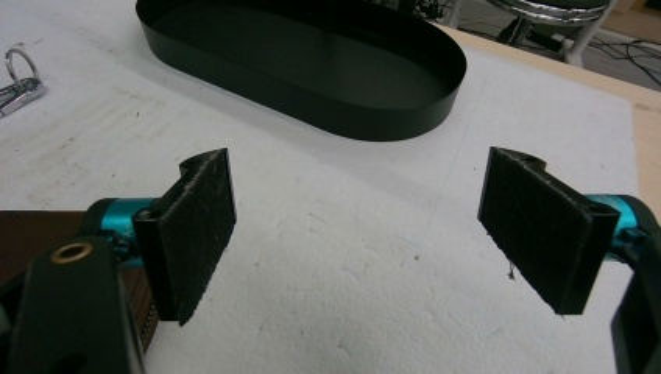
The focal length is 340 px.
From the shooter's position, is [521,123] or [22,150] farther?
[521,123]

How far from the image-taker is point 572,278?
76 millimetres

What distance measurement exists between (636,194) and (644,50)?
7.212 feet

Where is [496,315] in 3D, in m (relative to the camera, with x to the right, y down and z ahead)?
(0.084, 0.065, 0.170)

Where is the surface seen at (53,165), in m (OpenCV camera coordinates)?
(-0.173, -0.013, 0.210)

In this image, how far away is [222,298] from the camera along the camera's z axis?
0.17m

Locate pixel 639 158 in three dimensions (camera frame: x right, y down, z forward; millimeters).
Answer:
(239, -22, 259)

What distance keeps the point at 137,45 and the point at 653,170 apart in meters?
0.43

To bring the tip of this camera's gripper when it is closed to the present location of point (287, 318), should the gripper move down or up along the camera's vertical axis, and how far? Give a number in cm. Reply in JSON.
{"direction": "down", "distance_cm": 5.7}

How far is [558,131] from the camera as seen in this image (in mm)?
270

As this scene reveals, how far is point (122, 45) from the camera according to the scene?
0.30m

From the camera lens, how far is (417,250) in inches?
7.54

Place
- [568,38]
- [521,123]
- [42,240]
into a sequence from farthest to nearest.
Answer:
[568,38], [521,123], [42,240]

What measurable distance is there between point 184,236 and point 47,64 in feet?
0.99

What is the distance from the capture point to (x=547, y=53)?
1.69 m

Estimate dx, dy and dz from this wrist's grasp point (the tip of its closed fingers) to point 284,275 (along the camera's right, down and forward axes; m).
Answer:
(-0.032, 0.039, 0.064)

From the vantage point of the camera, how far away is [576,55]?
1.56m

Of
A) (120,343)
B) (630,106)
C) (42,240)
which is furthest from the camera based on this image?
(630,106)

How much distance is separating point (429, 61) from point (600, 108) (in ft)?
0.51

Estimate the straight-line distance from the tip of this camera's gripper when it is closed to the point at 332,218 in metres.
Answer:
0.09

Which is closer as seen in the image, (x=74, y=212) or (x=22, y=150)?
(x=74, y=212)

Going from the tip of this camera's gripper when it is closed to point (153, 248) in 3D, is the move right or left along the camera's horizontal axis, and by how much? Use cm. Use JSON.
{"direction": "left", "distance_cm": 4.5}

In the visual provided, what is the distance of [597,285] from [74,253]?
235mm

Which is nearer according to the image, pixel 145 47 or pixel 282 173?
pixel 282 173

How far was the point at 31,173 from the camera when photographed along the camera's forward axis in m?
0.20

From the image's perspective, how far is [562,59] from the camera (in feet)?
5.27

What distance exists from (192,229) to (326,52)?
0.28 metres
